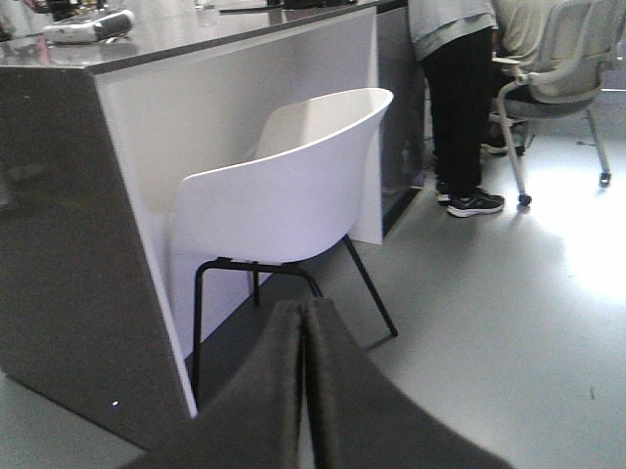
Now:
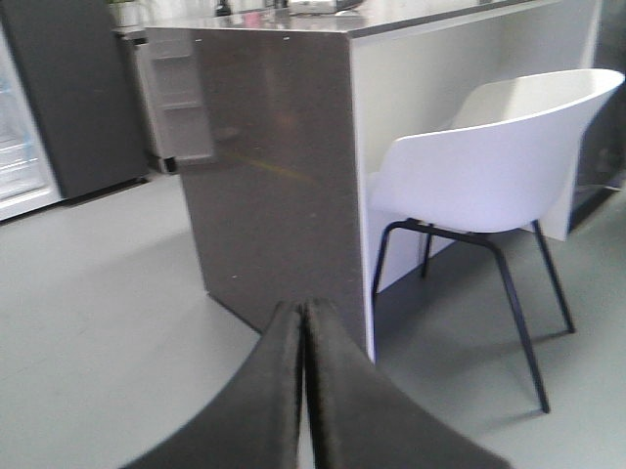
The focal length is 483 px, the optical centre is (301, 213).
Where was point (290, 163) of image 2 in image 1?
[62, 219]
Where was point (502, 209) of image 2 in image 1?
[304, 237]
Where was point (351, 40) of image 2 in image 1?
[94, 76]
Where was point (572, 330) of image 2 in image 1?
[395, 334]
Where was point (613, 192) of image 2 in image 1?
[418, 192]
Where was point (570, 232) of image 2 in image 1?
[386, 234]
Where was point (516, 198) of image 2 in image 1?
[315, 225]
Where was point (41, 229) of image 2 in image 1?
out of view
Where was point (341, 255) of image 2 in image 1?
[140, 316]
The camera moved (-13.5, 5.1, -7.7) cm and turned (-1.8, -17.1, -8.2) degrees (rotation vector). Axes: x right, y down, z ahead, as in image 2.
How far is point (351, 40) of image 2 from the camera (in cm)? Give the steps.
Match in image 1: (94, 76)
Lens distortion: small
Without the rotation = (94, 76) rotated by (1.8, 17.1, 8.2) degrees = (269, 53)
Disparity in x = 269 - 351 = -82 px
Pixels from centre = 269 - 301 = -32 px
Depth = (focal length · move right - pixels from centre · move ahead) / disparity = (483 · (-13.5) - (-32) · (-7.7)) / (-82) = (-6520.5 - 246.4) / (-82) = -6766.9 / (-82) = 82.5 cm
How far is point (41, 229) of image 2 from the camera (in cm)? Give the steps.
Match in image 1: out of view, so can't triangulate
Estimated depth ≈ 243.9 cm
